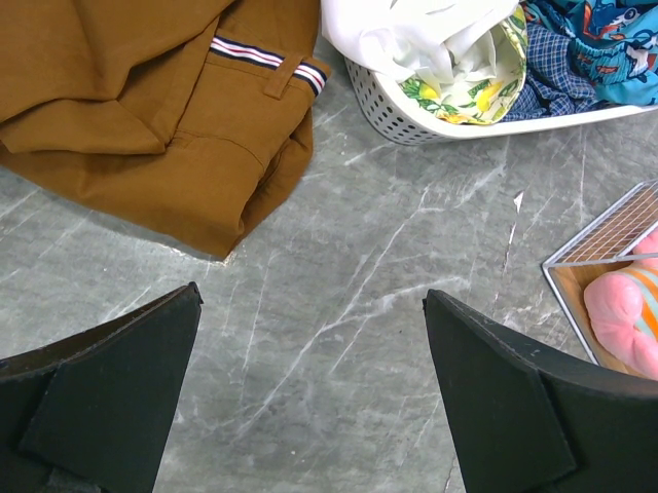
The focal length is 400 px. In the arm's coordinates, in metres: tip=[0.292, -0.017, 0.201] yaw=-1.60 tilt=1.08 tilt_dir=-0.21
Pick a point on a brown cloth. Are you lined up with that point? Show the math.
Brown cloth: pixel (160, 113)
Where the gripper would land if lowered straight down: (243, 307)
Gap right in the picture ≈ -0.070 m
Gap up in the picture ≈ 0.128 m
Picture right, in the arm's axes = (cos(yaw), sin(yaw)) = (cos(-1.60), sin(-1.60)) = (-0.029, -1.000)
Picture up, in the arm's axes = (-sin(yaw), cos(yaw)) = (1.000, -0.029)
Move = gap right × picture right + gap up × picture up = -0.070 × (-0.029, -1.000) + 0.128 × (1.000, -0.029) = (0.130, 0.066) m
New position = tip + move = (0.292, -0.017) + (0.130, 0.066) = (0.422, 0.049) m
Distance to move = √(0.130² + 0.066²) = 0.146 m
Lined up (within 0.02 m)? 0.146 ≥ 0.02, so no
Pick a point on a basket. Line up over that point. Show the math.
Basket: pixel (599, 251)
Where the gripper would land if lowered straight down: (243, 307)
Gap right in the picture ≈ 0.334 m
Gap up in the picture ≈ 0.061 m
Picture right, in the arm's axes = (cos(yaw), sin(yaw)) = (cos(-1.60), sin(-1.60)) = (-0.029, -1.000)
Picture up, in the arm's axes = (-sin(yaw), cos(yaw)) = (1.000, -0.029)
Move = gap right × picture right + gap up × picture up = 0.334 × (-0.029, -1.000) + 0.061 × (1.000, -0.029) = (0.051, -0.336) m
New position = tip + move = (0.292, -0.017) + (0.051, -0.336) = (0.343, -0.353) m
Distance to move = √(0.051² + (-0.336)²) = 0.340 m
Lined up already (within 0.02 m)? 0.340 ≥ 0.02, so no
